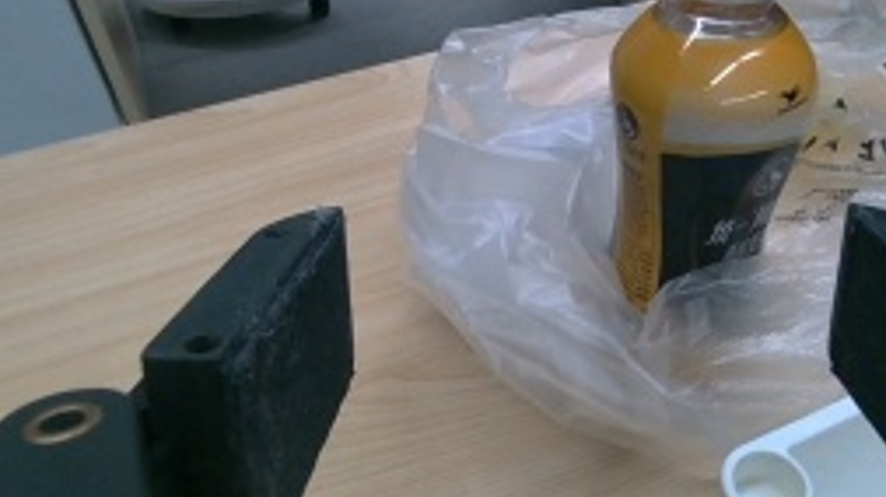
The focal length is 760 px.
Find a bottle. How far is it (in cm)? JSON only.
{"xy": [712, 57], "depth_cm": 19.7}
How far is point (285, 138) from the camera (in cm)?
41.5
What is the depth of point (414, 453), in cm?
26.1
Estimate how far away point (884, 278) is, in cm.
8.9
